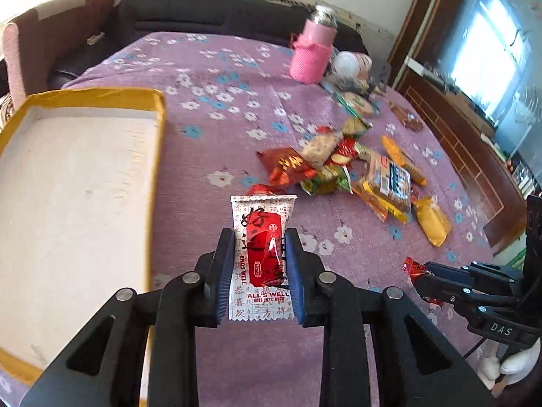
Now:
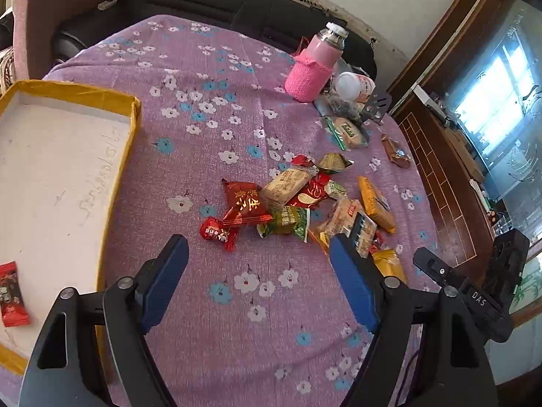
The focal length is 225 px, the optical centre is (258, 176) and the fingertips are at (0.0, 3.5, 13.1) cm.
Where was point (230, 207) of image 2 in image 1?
[273, 169]
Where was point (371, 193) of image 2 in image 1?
[397, 148]
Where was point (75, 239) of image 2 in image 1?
[114, 227]
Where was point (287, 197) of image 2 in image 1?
[323, 157]
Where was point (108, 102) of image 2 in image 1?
[129, 100]
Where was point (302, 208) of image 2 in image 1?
[339, 166]
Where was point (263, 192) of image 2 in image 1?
[300, 154]
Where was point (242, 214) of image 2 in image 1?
[287, 172]
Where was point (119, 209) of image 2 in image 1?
[158, 192]
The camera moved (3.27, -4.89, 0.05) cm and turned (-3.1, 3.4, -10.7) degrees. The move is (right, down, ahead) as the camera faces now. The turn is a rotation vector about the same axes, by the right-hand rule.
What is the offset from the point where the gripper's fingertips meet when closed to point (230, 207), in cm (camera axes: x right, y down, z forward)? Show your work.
Match in image 1: (273, 169)
Lens distortion: small
Corrected for the turn = (273, 169) rotated by (3.1, -3.4, 10.7) degrees = (262, 159)
Shift in y = 159 − 207 = -48 px
Pixels from centre = 159 − 176 = -17 px
Depth = (focal length × move down − pixels from centre × move ahead) / shift = (225 × (-4.89) − (-17) × 0.05) / (-48) = (-1100.25 − (-0.85)) / (-48) = -1099.4 / (-48) = 22.9 cm
Right of the camera = (x − centre x) × depth / focal length = (230 − 258) × 22.9 / 225 = -2.8 cm
Down from the camera = (y − centre y) × depth / focal length = (207 − 176) × 22.9 / 225 = 3.2 cm
From the fingertips = (right, down, depth) − fingertips = (-2.8, 3.2, 22.9) − (0.0, 3.5, 13.1) = (-2.8, -0.3, 9.8) cm
Between the fingers? no
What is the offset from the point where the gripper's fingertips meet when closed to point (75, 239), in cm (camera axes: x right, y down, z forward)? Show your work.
Match in image 1: (114, 227)
Lens distortion: too large to triangulate
Depth by eye ≈ 15.6 cm
Right of the camera ≈ -17.6 cm
Down from the camera ≈ 6.0 cm
From the fingertips = (right, down, depth) − fingertips = (-17.6, 6.0, 15.6) − (0.0, 3.5, 13.1) = (-17.6, 2.5, 2.5) cm
Between the fingers? no
